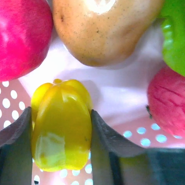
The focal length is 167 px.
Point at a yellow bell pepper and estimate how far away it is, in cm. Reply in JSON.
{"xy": [61, 133], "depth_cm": 12.3}
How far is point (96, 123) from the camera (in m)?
0.109
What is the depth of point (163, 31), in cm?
11.2
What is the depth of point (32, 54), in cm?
10.8
